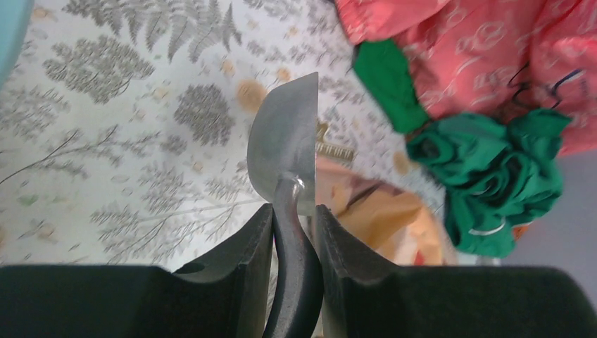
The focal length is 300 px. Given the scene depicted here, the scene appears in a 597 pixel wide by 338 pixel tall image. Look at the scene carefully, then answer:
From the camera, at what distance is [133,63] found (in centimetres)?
25.9

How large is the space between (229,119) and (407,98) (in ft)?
1.09

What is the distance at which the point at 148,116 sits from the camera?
0.26 meters

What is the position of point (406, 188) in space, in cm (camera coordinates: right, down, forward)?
(16.7, 2.5, 47.3)

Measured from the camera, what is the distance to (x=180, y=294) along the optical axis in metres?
0.04

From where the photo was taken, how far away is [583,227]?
0.54 metres

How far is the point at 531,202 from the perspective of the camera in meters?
0.58

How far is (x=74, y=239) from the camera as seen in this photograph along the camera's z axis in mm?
212

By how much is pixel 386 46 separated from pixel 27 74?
0.43 metres

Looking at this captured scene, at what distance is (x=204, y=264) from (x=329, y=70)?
38.2 centimetres

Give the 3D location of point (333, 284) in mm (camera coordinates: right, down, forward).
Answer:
(9, 29, 77)

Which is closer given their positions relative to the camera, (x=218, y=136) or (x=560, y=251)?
(x=218, y=136)

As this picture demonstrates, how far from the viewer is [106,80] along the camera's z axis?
0.800ft

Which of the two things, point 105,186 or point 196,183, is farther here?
point 196,183

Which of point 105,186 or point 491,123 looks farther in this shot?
point 491,123

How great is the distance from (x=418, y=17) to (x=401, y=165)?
0.21 meters

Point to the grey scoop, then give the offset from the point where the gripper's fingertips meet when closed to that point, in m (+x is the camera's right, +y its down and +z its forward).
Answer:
(285, 151), offset (-0.005, -0.029, 0.002)

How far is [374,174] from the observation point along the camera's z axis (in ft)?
1.41
